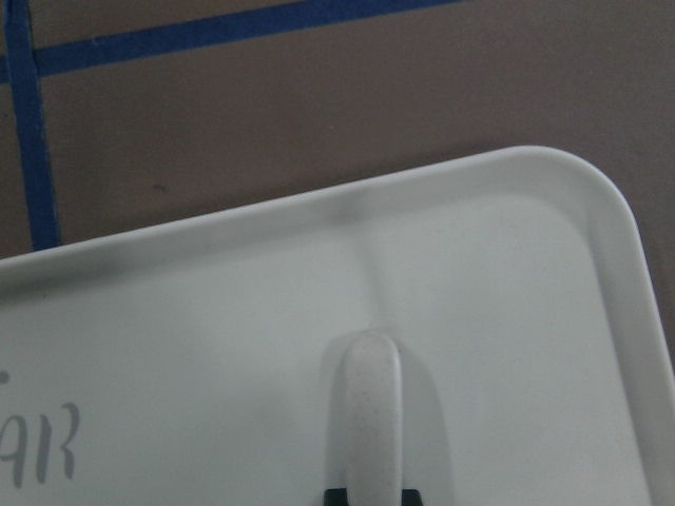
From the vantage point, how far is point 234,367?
6.28 inches

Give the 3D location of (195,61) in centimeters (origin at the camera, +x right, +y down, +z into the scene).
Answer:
(-4.9, -6.7, 16.8)

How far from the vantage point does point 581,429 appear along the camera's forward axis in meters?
0.158

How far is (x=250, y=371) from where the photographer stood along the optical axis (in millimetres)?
159

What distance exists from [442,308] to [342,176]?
5.5 centimetres

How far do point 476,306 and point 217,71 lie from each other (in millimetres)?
118

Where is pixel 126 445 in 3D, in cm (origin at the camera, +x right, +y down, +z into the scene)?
(-6.8, 6.1, 15.8)

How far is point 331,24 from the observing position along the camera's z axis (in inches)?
6.64

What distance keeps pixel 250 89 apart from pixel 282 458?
123 mm

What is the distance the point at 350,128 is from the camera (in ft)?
0.545

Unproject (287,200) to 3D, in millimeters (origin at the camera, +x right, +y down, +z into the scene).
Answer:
(-16, -18, 157)

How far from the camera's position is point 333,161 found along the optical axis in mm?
166

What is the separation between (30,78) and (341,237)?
0.395ft

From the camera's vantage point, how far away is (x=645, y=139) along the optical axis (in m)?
0.165

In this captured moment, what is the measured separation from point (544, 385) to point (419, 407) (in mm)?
41

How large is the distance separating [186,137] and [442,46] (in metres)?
0.093

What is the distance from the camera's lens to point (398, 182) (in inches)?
6.16

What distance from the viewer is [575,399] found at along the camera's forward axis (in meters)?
0.159
